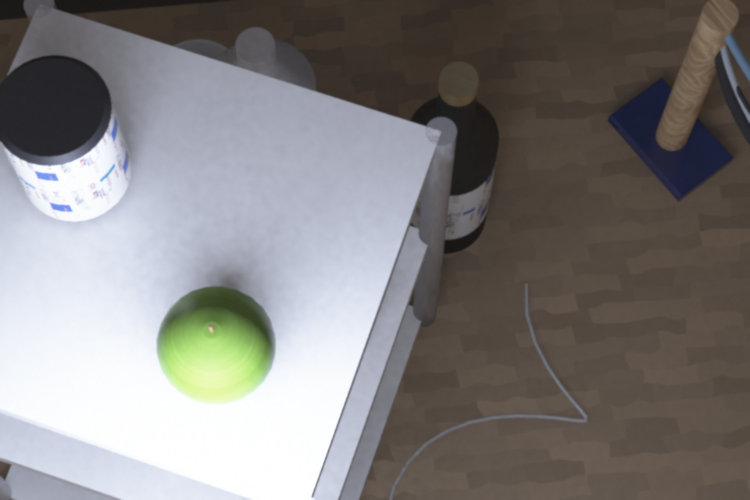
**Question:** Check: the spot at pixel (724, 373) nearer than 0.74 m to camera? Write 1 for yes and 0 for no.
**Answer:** 0

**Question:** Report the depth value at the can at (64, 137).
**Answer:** 1.13 m.

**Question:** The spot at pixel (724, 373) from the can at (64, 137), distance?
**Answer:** 0.74 m.

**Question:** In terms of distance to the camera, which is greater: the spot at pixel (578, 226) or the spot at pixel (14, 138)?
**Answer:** The spot at pixel (578, 226).

